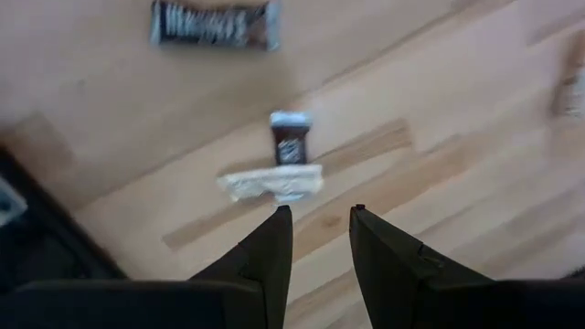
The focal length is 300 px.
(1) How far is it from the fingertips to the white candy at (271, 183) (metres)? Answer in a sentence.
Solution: Distance from the claw tips to the white candy at (271, 183) is estimated at 0.14 metres.
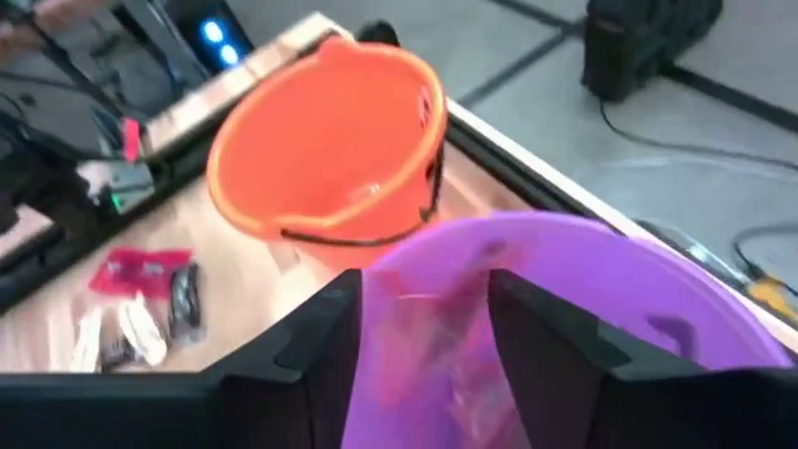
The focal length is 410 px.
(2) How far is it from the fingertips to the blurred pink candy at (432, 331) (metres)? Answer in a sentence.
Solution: Distance from the claw tips to the blurred pink candy at (432, 331) is estimated at 0.14 metres.
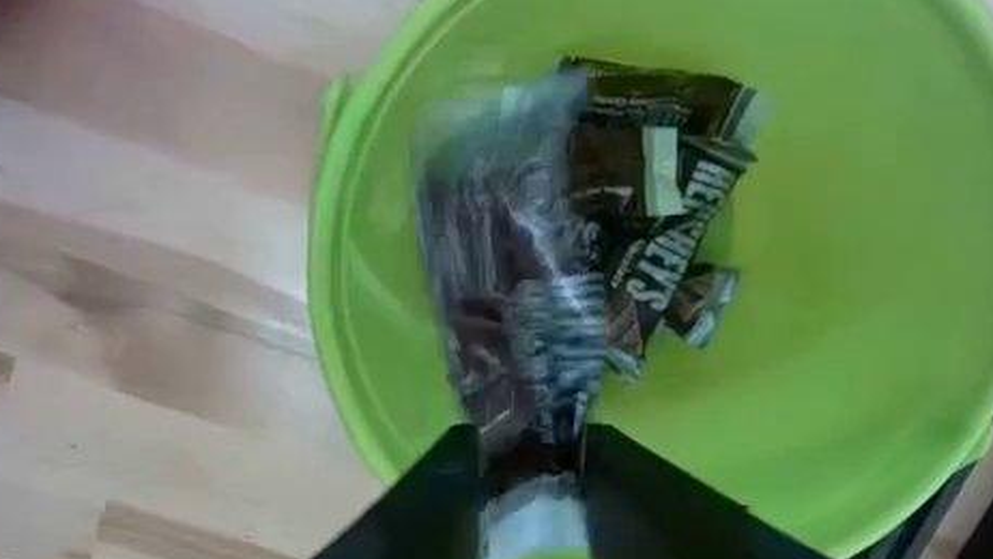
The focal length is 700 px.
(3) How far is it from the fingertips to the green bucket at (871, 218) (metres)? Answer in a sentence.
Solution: Distance from the claw tips to the green bucket at (871, 218) is estimated at 0.12 metres.
